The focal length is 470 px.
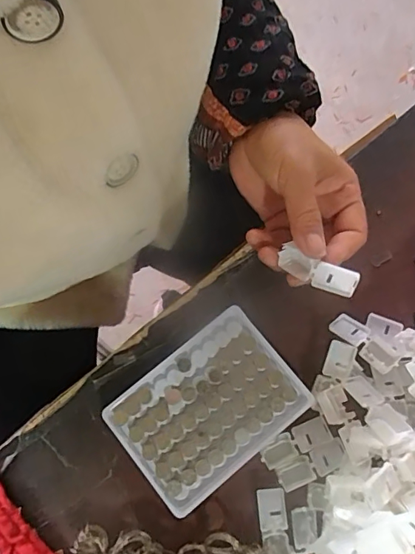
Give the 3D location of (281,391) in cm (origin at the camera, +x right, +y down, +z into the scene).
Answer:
(5.5, 8.5, 34.6)

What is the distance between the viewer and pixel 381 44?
4.215 feet

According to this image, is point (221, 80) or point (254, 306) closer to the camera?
point (221, 80)

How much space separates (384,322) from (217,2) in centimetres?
25.7

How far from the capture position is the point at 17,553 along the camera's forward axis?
1.087 feet

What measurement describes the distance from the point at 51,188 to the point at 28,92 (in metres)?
0.048

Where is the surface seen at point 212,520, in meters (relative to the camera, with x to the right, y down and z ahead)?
(0.004, 0.180, 0.345)

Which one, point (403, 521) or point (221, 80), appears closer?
point (403, 521)

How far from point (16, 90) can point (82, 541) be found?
0.291 meters

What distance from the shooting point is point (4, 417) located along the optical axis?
0.465 metres

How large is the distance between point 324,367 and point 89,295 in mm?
289

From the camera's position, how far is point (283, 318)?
37.7 centimetres

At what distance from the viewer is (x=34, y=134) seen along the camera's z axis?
8.94 inches

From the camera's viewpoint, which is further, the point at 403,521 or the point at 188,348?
the point at 188,348

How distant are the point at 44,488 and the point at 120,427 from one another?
74 mm

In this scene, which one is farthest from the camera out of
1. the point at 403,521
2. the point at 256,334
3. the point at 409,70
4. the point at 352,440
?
the point at 409,70

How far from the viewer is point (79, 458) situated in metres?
0.352

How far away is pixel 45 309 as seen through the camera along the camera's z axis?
20.15 inches

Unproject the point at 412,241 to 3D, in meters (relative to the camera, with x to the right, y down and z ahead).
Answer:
(0.175, -0.030, 0.398)

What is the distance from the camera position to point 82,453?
0.353 metres

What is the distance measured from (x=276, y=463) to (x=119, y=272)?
0.286m

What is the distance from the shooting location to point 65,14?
0.204 metres

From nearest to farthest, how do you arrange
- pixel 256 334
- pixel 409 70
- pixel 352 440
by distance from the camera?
pixel 352 440 < pixel 256 334 < pixel 409 70
